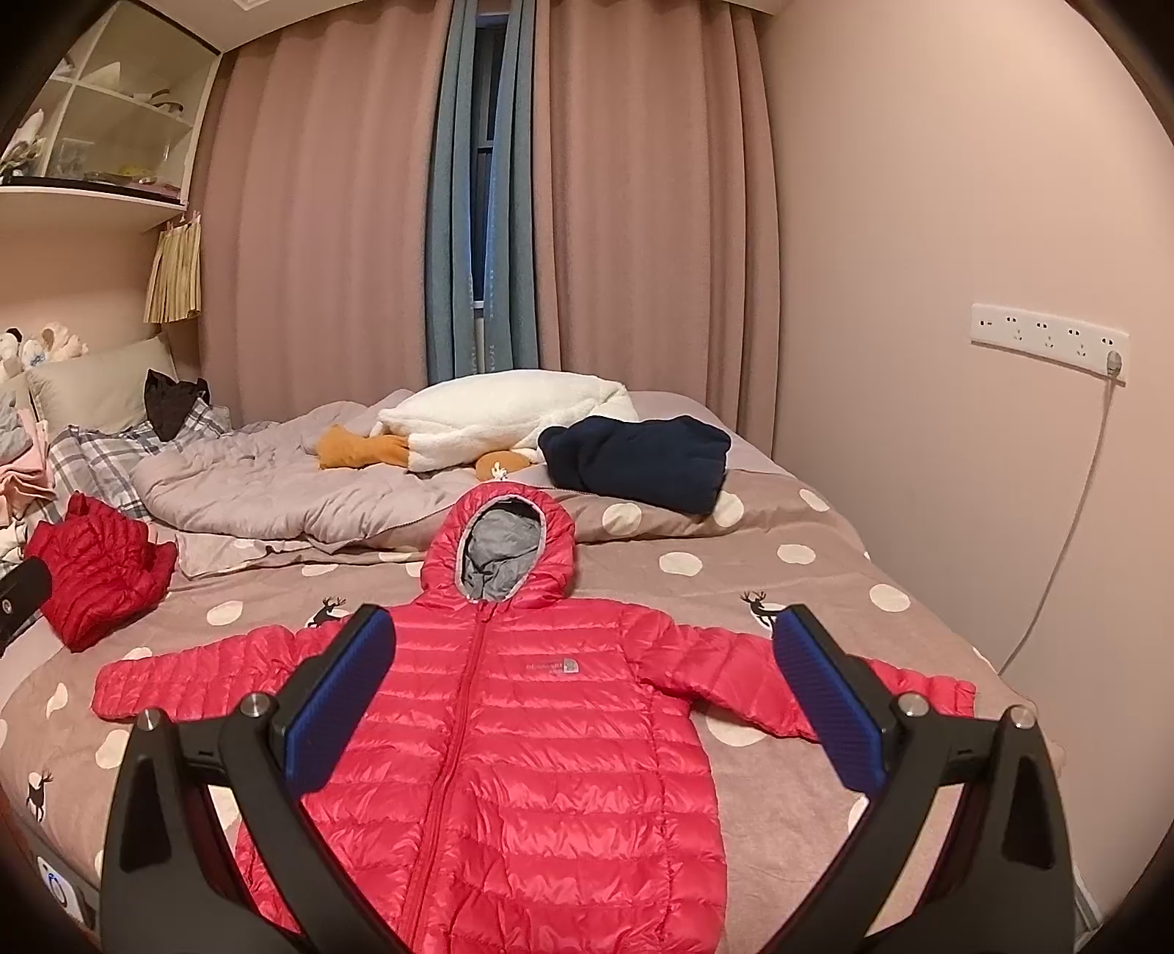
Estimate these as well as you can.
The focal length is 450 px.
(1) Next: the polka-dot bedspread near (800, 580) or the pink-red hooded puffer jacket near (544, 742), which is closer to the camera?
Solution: the pink-red hooded puffer jacket
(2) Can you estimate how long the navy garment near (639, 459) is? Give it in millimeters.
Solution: roughly 319 mm
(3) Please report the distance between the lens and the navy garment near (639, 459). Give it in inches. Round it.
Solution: roughly 29 in
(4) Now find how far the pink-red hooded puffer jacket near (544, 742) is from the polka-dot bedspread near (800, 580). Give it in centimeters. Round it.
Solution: roughly 43 cm
